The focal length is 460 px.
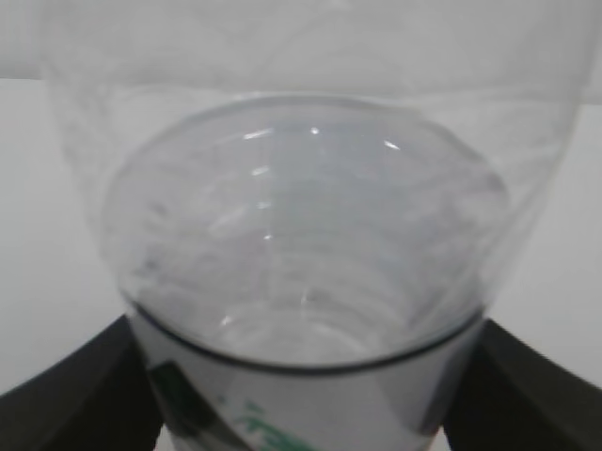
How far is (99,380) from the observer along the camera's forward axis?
0.247 ft

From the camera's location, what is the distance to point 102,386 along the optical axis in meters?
0.075

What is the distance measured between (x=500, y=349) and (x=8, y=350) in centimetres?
18.5

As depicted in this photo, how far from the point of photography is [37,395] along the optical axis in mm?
71

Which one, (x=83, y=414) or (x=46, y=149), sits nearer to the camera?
(x=83, y=414)

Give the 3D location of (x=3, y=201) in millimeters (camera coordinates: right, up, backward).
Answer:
(-164, 4, -254)

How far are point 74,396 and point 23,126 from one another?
301 millimetres

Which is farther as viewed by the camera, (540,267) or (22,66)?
(22,66)

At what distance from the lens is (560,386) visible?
2.89 inches

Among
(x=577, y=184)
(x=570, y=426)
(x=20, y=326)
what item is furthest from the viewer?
(x=577, y=184)

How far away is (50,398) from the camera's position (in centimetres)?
7.0

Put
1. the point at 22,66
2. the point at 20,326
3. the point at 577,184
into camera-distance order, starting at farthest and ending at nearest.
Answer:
the point at 22,66
the point at 577,184
the point at 20,326

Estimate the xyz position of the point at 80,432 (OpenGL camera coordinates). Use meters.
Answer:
(-0.032, -0.033, -0.068)

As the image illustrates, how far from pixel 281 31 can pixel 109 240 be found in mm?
197

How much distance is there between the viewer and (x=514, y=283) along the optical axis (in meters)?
0.216

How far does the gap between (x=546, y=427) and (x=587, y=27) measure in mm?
369

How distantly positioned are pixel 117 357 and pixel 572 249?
0.225m

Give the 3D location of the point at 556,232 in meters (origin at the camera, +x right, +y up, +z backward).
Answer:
(0.132, -0.012, -0.242)

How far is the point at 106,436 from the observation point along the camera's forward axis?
0.076 m

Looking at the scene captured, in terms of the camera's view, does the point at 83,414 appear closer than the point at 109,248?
Yes

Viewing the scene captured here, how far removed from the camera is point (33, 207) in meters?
0.252

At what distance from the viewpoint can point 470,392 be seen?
3.54 inches

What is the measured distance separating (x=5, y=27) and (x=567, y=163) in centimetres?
42.0
